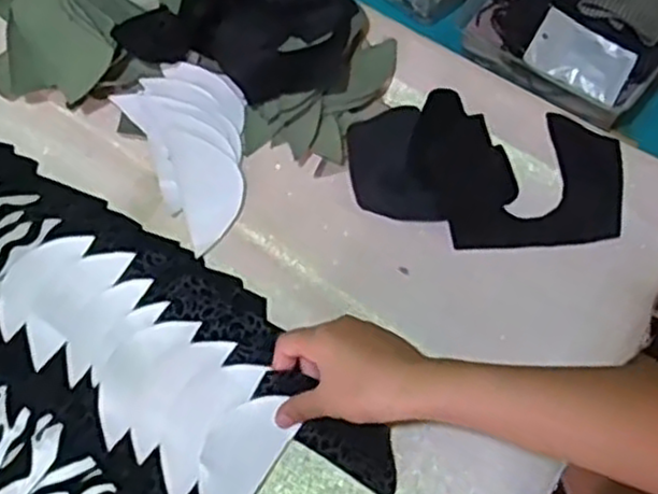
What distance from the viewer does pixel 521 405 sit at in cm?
43.7

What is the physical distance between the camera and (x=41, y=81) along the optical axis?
0.629 meters

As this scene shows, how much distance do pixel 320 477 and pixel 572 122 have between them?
1.132 ft

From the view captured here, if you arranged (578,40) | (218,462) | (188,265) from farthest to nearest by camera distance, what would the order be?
1. (578,40)
2. (188,265)
3. (218,462)

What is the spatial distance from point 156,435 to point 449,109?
34.1 cm

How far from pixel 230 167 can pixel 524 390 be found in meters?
0.299

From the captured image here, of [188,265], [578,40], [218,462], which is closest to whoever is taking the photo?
[218,462]

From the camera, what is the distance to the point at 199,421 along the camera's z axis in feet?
1.763

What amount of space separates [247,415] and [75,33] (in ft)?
1.124

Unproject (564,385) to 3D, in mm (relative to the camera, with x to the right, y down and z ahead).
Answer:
(131, 76, 438)

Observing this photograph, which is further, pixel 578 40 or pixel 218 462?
pixel 578 40

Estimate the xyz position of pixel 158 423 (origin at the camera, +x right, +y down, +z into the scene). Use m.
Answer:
(-0.117, 0.120, 0.535)

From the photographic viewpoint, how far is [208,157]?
2.051 ft

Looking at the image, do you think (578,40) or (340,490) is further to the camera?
(578,40)

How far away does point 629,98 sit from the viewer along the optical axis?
2.518 feet

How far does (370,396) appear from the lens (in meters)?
0.476

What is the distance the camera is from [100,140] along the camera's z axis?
649mm

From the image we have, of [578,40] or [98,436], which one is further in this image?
[578,40]

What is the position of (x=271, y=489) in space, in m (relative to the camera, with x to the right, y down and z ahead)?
(-0.039, 0.163, 0.534)

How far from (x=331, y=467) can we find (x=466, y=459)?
9.2cm

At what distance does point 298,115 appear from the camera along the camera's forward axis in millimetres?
635

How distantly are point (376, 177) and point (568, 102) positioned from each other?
0.863 feet

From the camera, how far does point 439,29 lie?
841 mm
